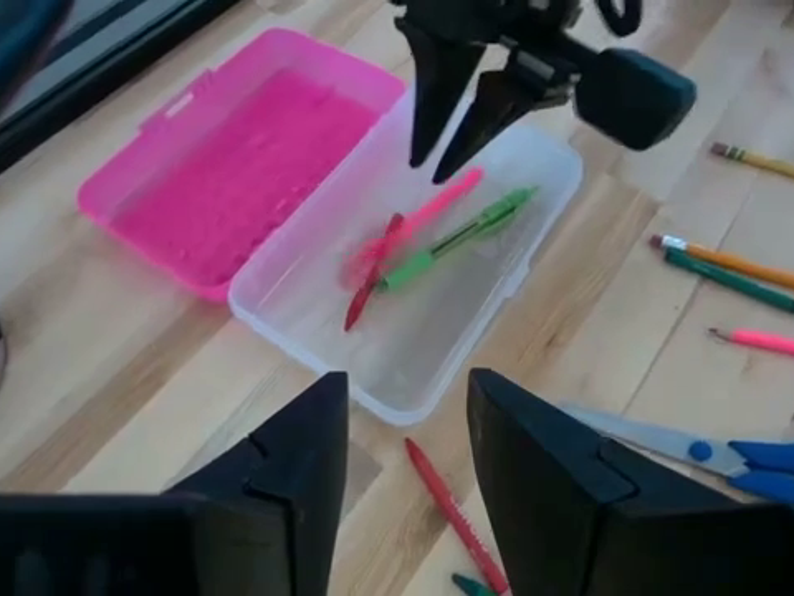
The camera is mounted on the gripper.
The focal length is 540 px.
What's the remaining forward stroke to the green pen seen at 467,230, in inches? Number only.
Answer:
9.8
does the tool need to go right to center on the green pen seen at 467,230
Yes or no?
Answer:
Yes
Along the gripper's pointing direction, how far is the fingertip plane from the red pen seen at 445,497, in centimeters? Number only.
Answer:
13.1
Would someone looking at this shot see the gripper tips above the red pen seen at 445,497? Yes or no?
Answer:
Yes
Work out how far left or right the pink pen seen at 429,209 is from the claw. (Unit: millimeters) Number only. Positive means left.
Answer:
-34
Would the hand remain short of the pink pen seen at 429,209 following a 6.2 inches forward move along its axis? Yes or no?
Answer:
Yes
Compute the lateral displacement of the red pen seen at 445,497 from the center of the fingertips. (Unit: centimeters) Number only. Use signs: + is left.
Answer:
-3.3
